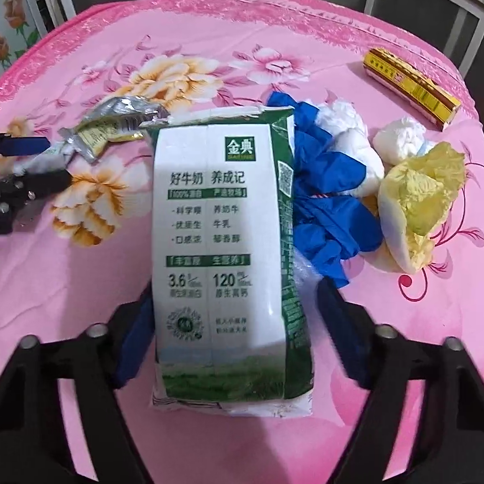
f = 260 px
Let's figure out how wide the white-and-green milk carton is. Give it in centimeters. Digits only. 5.6
Which one is less deep in the scene, the blue glove or the white-and-green milk carton? white-and-green milk carton
What depth would a depth sensor at the camera report for the cabbage leaf? Give it in centimeters. Digits only. 11.6
